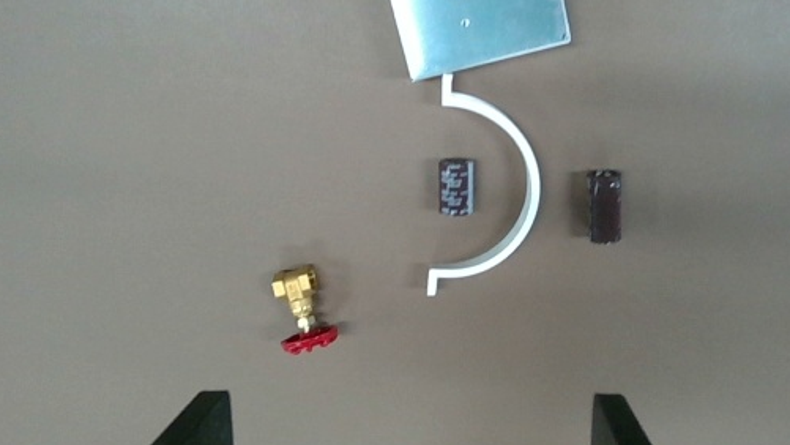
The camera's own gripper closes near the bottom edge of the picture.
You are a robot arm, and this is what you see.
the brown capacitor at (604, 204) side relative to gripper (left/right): right
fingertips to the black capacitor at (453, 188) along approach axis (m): 0.363
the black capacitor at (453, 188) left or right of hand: right
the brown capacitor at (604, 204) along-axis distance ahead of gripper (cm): 36.7
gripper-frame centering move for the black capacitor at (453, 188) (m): right: 0.013, up: 0.037
